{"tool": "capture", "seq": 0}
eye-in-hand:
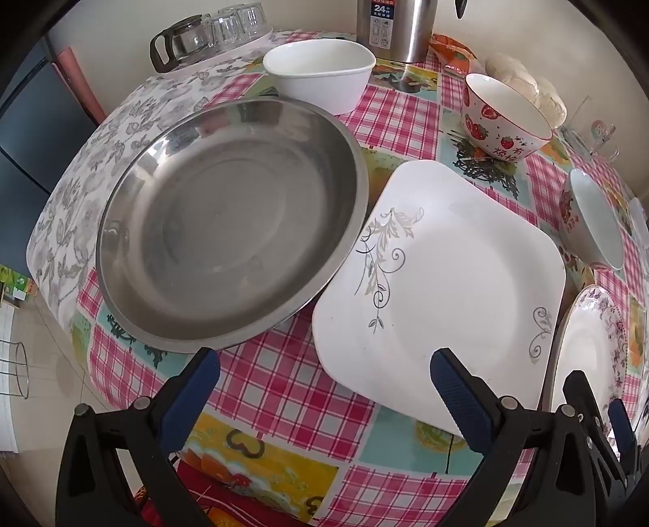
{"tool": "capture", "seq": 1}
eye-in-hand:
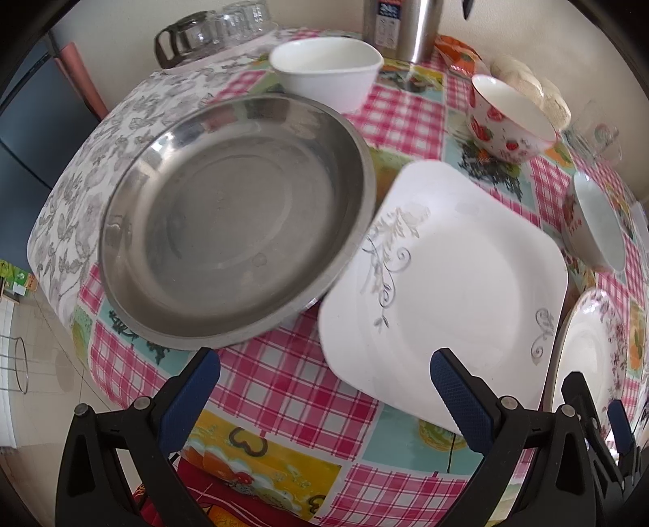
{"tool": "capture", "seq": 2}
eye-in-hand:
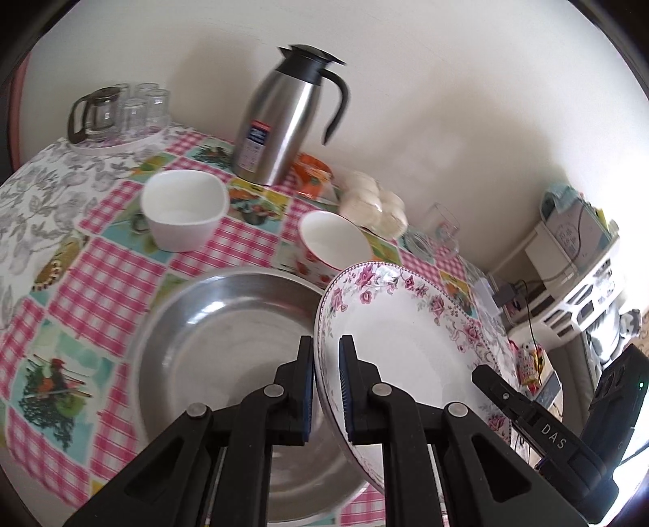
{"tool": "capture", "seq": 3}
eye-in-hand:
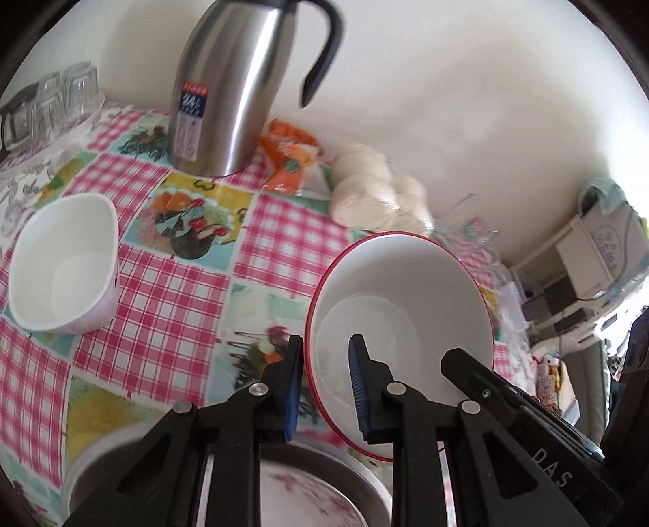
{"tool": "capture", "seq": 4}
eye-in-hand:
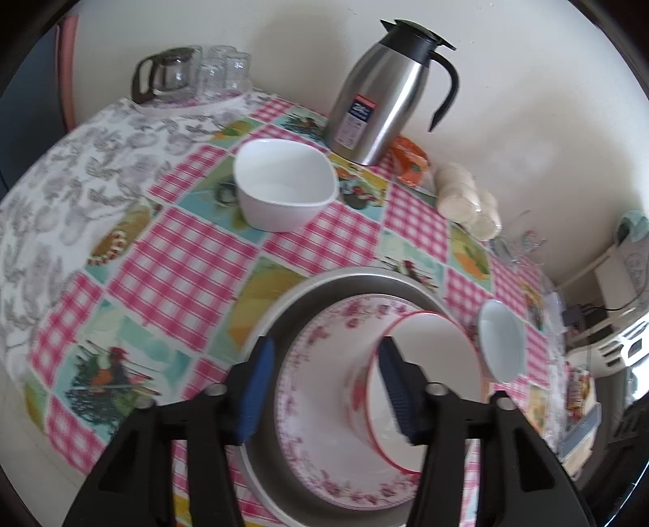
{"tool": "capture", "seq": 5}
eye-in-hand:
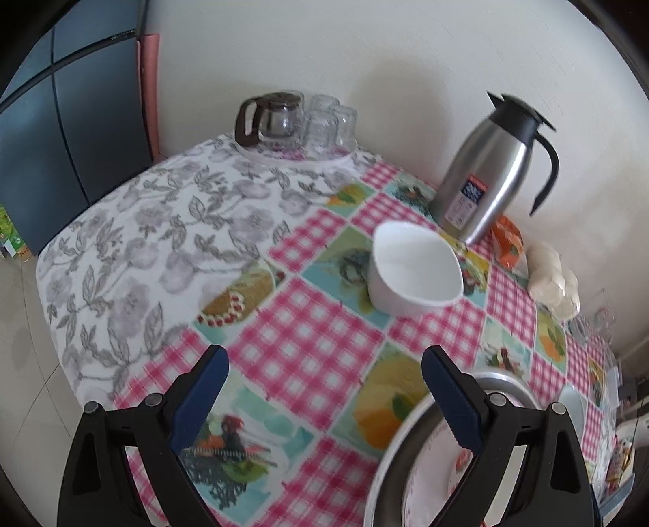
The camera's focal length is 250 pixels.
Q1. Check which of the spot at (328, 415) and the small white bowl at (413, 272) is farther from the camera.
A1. The small white bowl at (413, 272).

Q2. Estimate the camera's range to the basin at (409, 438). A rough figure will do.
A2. 15 cm.

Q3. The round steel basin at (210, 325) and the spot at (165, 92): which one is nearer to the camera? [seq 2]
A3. The round steel basin at (210, 325).

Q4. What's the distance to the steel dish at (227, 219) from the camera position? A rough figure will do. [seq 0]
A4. 18 cm.

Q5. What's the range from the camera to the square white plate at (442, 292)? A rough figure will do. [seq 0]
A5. 15 cm.

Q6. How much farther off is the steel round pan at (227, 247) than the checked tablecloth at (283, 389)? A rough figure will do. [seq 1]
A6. 3 cm.

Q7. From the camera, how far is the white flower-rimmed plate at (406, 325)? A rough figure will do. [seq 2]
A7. 19 cm.

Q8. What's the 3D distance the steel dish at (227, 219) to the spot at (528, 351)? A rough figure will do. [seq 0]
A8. 25 cm.

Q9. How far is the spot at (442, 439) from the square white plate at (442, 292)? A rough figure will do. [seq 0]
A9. 10 cm.

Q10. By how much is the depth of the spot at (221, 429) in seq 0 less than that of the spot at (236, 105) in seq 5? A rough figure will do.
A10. 52 cm.

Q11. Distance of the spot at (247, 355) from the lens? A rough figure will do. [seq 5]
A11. 22 cm.

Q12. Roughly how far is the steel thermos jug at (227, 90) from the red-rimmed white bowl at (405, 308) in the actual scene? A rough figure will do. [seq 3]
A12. 26 cm.

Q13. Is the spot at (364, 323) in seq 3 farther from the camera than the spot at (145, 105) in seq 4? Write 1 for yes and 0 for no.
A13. 0

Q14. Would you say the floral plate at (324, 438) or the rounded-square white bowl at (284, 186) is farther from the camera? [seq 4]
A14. The rounded-square white bowl.

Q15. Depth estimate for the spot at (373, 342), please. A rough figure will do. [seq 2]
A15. 17 cm.

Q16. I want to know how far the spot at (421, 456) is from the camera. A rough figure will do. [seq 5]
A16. 14 cm.

